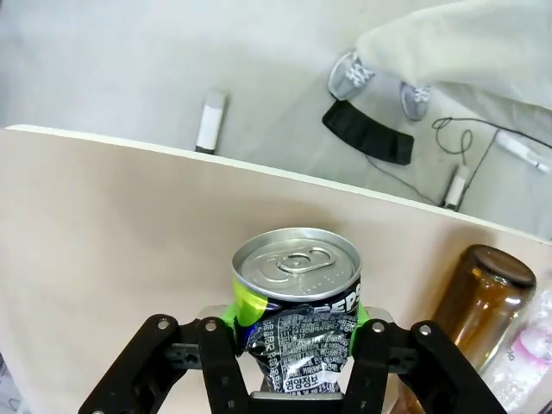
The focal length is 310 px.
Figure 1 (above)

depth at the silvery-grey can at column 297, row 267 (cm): 12
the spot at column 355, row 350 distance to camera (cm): 11
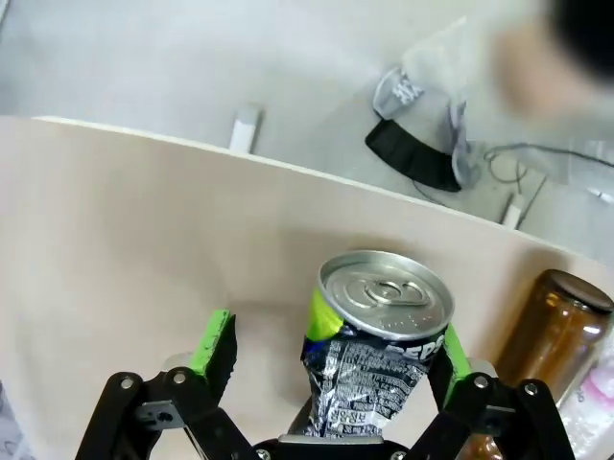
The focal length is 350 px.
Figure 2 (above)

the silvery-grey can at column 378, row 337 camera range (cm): 10
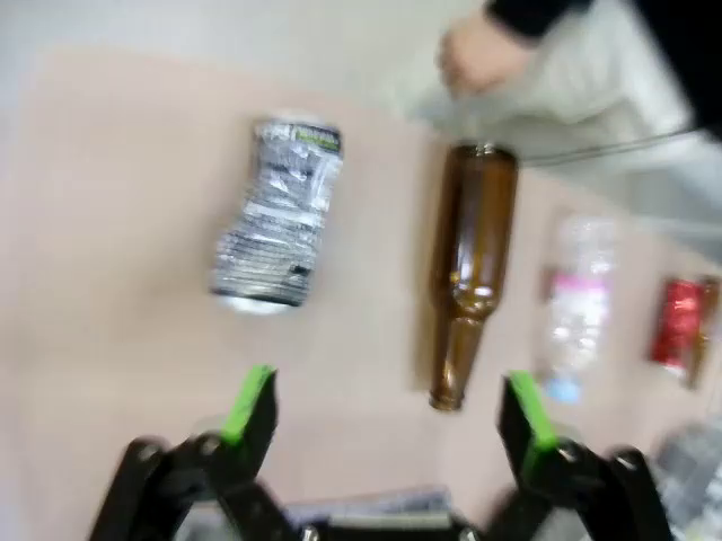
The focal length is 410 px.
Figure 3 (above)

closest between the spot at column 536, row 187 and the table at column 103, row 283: table at column 103, row 283
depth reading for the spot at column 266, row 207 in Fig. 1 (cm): 15
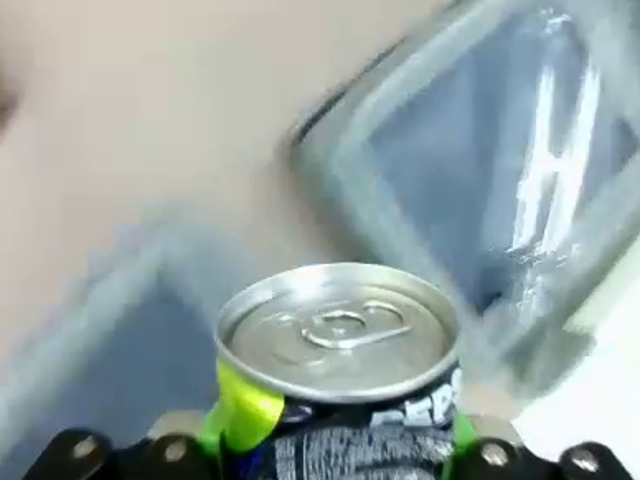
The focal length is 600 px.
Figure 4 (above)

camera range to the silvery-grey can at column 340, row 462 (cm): 11
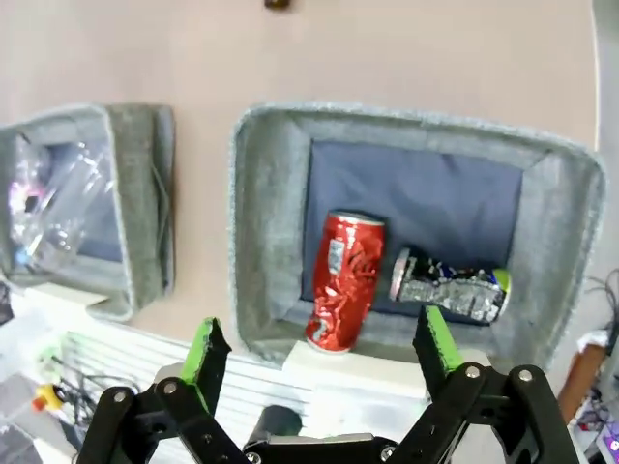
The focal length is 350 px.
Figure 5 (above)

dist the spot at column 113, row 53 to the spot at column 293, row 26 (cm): 23
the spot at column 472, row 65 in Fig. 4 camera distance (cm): 42
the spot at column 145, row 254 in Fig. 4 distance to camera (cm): 37
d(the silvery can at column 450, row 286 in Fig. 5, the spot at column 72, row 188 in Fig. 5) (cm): 46
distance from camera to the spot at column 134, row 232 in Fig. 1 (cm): 14
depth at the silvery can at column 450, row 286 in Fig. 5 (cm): 28
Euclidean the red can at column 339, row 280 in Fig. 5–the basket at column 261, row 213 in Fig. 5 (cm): 9
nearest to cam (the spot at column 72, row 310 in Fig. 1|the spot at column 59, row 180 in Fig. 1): spot at column 59, row 180 in Fig. 1
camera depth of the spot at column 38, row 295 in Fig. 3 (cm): 20
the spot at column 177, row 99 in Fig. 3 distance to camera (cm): 22
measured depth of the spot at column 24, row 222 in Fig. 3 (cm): 19
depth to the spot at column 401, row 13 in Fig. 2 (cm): 77
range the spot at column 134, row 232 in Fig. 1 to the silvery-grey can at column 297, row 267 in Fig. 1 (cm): 8
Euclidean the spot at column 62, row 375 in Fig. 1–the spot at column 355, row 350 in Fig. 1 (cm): 22
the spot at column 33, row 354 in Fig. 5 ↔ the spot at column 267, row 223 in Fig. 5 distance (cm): 71
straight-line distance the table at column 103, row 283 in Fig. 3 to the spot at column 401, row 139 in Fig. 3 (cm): 22
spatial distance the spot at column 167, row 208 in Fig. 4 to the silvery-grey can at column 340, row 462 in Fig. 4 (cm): 29
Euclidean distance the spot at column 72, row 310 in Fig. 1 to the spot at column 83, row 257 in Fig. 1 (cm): 4
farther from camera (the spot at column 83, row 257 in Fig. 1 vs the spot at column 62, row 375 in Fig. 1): spot at column 62, row 375 in Fig. 1
